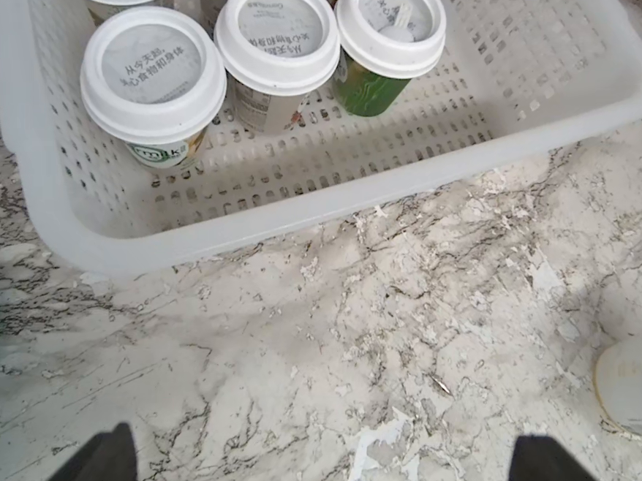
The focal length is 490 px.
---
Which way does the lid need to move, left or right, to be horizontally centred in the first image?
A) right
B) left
A

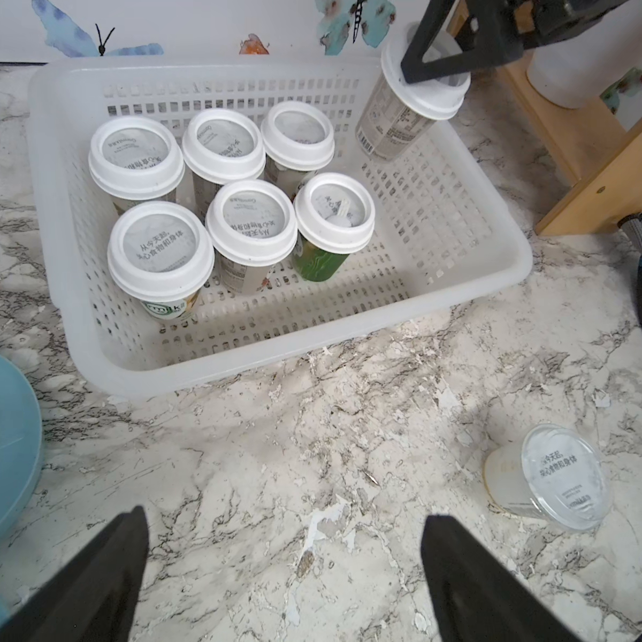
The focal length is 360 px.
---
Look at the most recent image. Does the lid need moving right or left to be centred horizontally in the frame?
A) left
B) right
B

